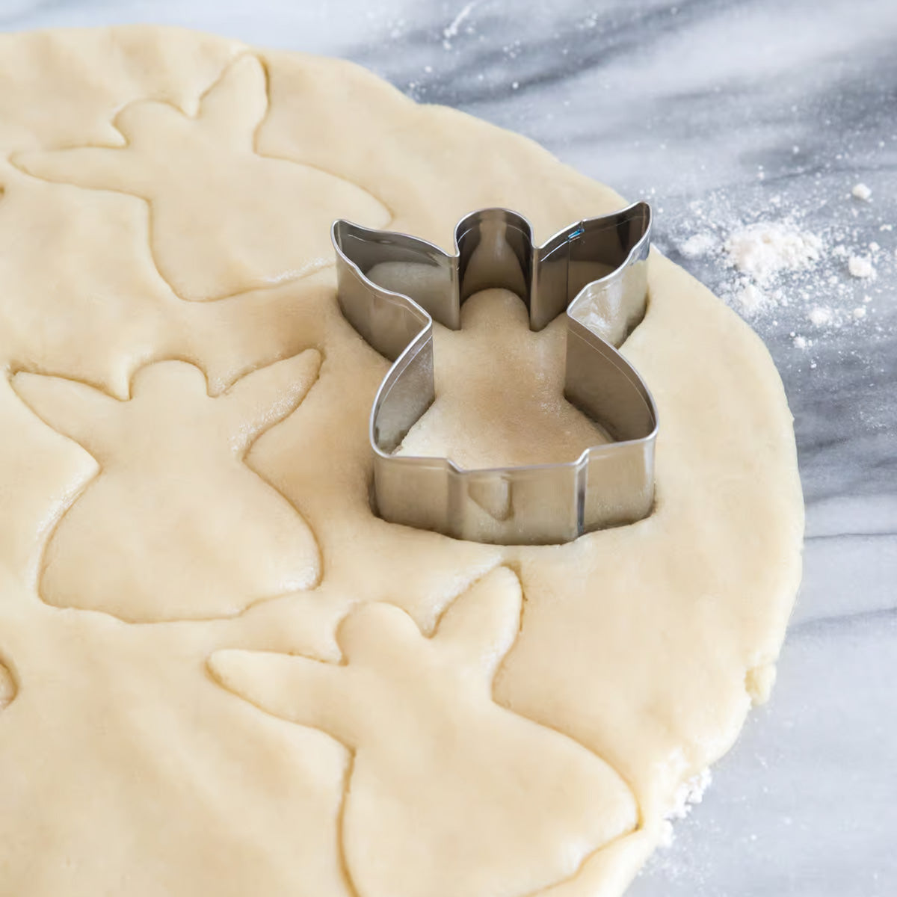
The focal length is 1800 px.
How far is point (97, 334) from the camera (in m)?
0.385
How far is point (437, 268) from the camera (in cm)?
38.6
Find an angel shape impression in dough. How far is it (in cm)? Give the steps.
Pixel: (218, 190)
Edge pixels: (22, 155), (382, 225)
Size in pixels = √((382 - 22)² + (225 - 155)²) = 367 px
Physical size ≈ 8.5 cm
Depth = focal length × physical size / size in pixels = 1800 × 8.5 / 367 = 41.7 cm
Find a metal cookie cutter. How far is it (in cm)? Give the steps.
Pixel: (592, 369)
Edge pixels: (457, 224), (568, 539)
Size in pixels = √((568 - 457)² + (539 - 224)²) = 334 px
Physical size ≈ 6.9 cm
Depth = focal length × physical size / size in pixels = 1800 × 6.9 / 334 = 37.2 cm
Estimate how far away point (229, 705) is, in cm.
33.2
